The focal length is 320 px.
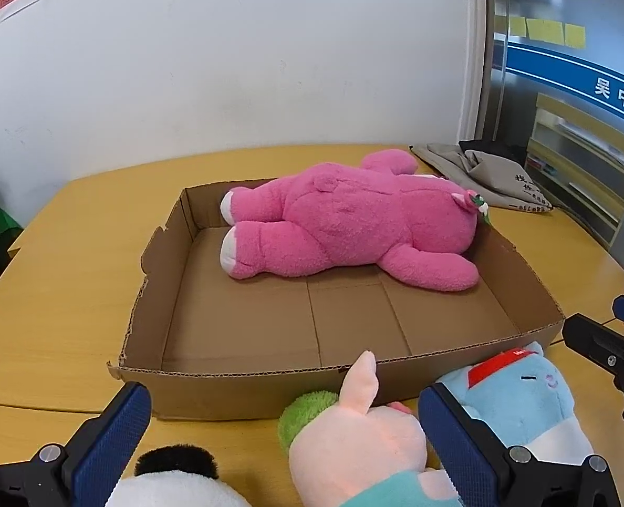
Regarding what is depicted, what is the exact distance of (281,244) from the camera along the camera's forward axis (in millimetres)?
397

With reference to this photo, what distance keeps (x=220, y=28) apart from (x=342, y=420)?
0.903 meters

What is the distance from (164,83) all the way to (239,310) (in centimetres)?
72.6

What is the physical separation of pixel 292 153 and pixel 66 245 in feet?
2.011

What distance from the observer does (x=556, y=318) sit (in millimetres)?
289

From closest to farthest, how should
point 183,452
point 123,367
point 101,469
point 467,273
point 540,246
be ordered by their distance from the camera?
point 101,469
point 183,452
point 123,367
point 467,273
point 540,246

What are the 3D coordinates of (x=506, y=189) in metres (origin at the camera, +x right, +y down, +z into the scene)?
(0.472, -0.165, 0.674)

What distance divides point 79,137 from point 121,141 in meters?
0.145

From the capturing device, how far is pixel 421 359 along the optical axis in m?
0.235

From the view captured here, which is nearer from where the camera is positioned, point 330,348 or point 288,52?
point 330,348

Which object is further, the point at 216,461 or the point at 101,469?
the point at 216,461

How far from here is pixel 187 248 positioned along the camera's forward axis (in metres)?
0.455

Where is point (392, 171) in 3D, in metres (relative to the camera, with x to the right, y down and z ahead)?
(0.127, -0.130, 0.487)

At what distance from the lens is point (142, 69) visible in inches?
27.36

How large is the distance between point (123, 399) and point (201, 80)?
89.0cm

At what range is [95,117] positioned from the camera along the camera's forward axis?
2.395ft

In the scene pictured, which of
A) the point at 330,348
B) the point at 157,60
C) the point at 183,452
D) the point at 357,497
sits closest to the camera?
the point at 357,497

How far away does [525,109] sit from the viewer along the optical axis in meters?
0.806

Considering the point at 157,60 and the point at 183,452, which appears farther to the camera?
the point at 157,60

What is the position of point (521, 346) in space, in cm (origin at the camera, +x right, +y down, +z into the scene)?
(20.9, 8.4, 26.2)

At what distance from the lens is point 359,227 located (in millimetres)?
388

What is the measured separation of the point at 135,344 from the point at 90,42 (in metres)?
0.881

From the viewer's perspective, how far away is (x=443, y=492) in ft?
0.465
